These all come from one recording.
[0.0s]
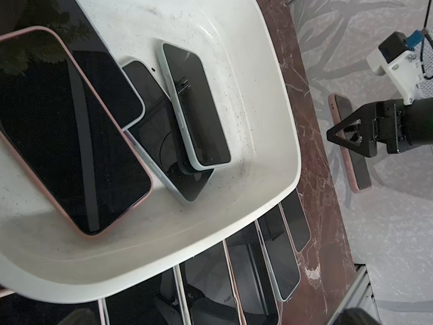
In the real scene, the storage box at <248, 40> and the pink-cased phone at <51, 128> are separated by 290 millimetres, point to point.
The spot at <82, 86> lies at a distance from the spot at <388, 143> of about 363 millimetres.
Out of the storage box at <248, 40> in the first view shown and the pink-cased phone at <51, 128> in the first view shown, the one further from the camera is the storage box.
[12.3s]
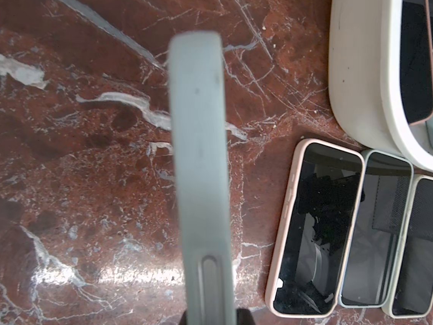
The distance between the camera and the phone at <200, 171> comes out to 49 millimetres.
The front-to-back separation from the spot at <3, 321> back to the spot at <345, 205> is 80 millimetres.
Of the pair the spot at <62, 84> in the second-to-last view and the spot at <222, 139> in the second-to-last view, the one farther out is the spot at <222, 139> in the second-to-last view.
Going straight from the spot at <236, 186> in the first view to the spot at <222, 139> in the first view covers 67 millimetres.
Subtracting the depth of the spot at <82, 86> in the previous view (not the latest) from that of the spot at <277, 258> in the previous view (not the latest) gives 171 millimetres.
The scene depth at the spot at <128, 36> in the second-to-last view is 292 millimetres.
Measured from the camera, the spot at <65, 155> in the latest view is 169 millimetres away.
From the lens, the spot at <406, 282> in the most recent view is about 278 millimetres away.
